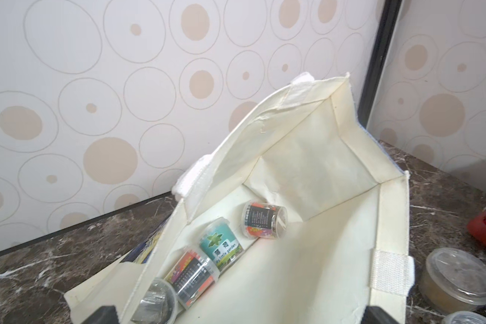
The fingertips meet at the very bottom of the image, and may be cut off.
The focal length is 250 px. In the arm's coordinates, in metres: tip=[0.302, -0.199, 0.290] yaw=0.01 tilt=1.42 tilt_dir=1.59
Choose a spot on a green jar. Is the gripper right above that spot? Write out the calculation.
Green jar: pixel (222, 244)
Where the gripper would land: below the image
Gap right in the image ≈ -0.036 m
Gap up in the image ≈ 0.223 m
Image right, in the arm's axes = (cos(yaw), sin(yaw)) = (cos(0.01), sin(0.01)) = (1.000, 0.010)
Image up, in the arm's axes = (-sin(yaw), cos(yaw)) = (-0.010, 1.000)
Move = gap right × image right + gap up × image up = -0.036 × (1.000, 0.010) + 0.223 × (-0.010, 1.000) = (-0.038, 0.223) m
Target = tip + move = (0.302, -0.199) + (-0.038, 0.223) = (0.264, 0.024) m
Distance to move = √((-0.038)² + 0.223²) = 0.226 m
Lined up (within 0.02 m)? 0.226 ≥ 0.02, so no
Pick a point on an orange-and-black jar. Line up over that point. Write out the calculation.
Orange-and-black jar: pixel (193, 278)
Where the gripper would land: below the image
Gap right in the image ≈ -0.076 m
Gap up in the image ≈ 0.172 m
Image right, in the arm's axes = (cos(yaw), sin(yaw)) = (cos(0.01), sin(0.01)) = (1.000, 0.010)
Image up, in the arm's axes = (-sin(yaw), cos(yaw)) = (-0.010, 1.000)
Move = gap right × image right + gap up × image up = -0.076 × (1.000, 0.010) + 0.172 × (-0.010, 1.000) = (-0.078, 0.171) m
Target = tip + move = (0.302, -0.199) + (-0.078, 0.171) = (0.224, -0.028) m
Distance to move = √((-0.078)² + 0.171²) = 0.188 m
Already lined up (within 0.02 m)? 0.188 ≥ 0.02, so no
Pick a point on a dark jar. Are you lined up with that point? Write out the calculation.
Dark jar: pixel (264, 220)
Where the gripper would land: below the image
Gap right in the image ≈ 0.037 m
Gap up in the image ≈ 0.264 m
Image right, in the arm's axes = (cos(yaw), sin(yaw)) = (cos(0.01), sin(0.01)) = (1.000, 0.010)
Image up, in the arm's axes = (-sin(yaw), cos(yaw)) = (-0.010, 1.000)
Move = gap right × image right + gap up × image up = 0.037 × (1.000, 0.010) + 0.264 × (-0.010, 1.000) = (0.034, 0.264) m
Target = tip + move = (0.302, -0.199) + (0.034, 0.264) = (0.336, 0.065) m
Distance to move = √(0.034² + 0.264²) = 0.266 m
Lined up (within 0.02 m)? 0.266 ≥ 0.02, so no
